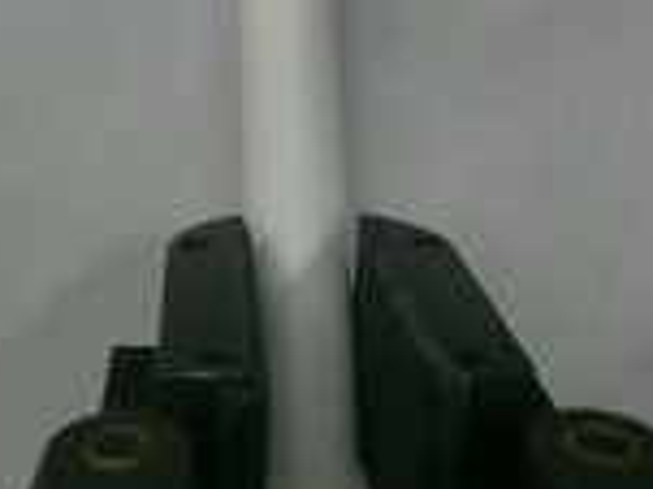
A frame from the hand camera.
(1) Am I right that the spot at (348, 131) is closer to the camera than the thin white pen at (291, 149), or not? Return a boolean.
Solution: False
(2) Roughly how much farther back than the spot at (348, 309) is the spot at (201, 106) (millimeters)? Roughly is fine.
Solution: Approximately 29 mm.
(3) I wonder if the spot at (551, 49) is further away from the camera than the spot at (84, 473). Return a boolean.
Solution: True
